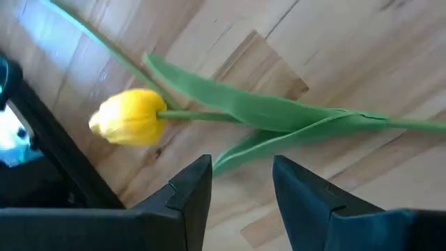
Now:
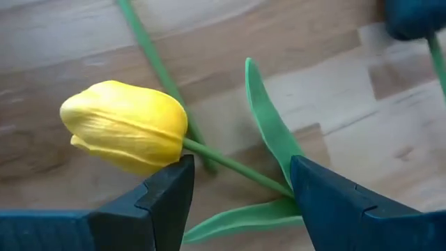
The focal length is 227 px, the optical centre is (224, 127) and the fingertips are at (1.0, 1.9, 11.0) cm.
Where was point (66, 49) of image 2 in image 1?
[91, 77]
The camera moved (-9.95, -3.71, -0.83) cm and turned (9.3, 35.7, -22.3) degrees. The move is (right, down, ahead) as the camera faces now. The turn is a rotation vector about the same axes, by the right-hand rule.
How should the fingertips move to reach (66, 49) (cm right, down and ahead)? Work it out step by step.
Same point in image 1: (91, 77)
Lens distortion: small
With the camera's turn undone = (91, 77) rotated by (-9.3, -35.7, 22.3) degrees = (-177, -41)
Shift in x = -177 - 66 = -243 px
Pixels from centre = -177 - 224 = -401 px
Depth = (focal length * move right - pixels from centre * move ahead) / shift = (227 * (-9.95) - (-401) * (-0.83)) / (-243) = (-2258.65 - 332.83) / (-243) = -2591.48 / (-243) = 10.7 cm
Right of the camera: about -7.6 cm
Down from the camera: about -3.7 cm
Offset = (right, down, depth) - fingertips = (-7.6, -3.7, 10.7) - (1.0, 1.9, 11.0) = (-8.6, -5.6, -0.3) cm
Between the fingers? no
